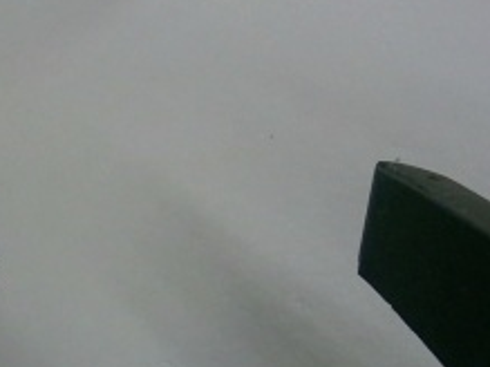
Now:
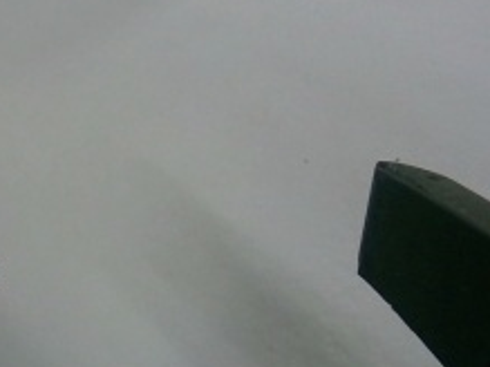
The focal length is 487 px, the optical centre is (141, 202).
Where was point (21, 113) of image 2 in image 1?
[5, 107]
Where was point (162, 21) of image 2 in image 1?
[138, 16]
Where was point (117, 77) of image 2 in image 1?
[96, 70]
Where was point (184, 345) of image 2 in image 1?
[165, 313]
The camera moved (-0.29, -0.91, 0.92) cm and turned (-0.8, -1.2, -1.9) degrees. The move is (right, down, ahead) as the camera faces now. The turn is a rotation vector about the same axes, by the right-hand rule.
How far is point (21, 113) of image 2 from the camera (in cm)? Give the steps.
In image 1: (5, 107)
Lens distortion: small
Corrected for the turn = (5, 107) rotated by (0.8, 1.2, 1.9) degrees = (19, 96)
Disparity in y = 96 − 113 = -17 px
Pixels from centre = 96 − 202 = -106 px
Depth = (focal length × move down − pixels from centre × move ahead) ÷ disparity = (487 × (-0.91) − (-106) × 0.92) ÷ (-17) = (-443.17 − (-97.52)) ÷ (-17) = -345.65 ÷ (-17) = 20.3 cm
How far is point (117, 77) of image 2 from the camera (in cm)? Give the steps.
In image 1: (96, 70)
Lens distortion: small
Corrected for the turn = (96, 70) rotated by (0.8, 1.2, 1.9) degrees = (111, 62)
Disparity in y = 62 − 77 = -15 px
Pixels from centre = 62 − 202 = -140 px
Depth = (focal length × move down − pixels from centre × move ahead) ÷ disparity = (487 × (-0.91) − (-140) × 0.92) ÷ (-15) = (-443.17 − (-128.8)) ÷ (-15) = -314.37 ÷ (-15) = 21.0 cm
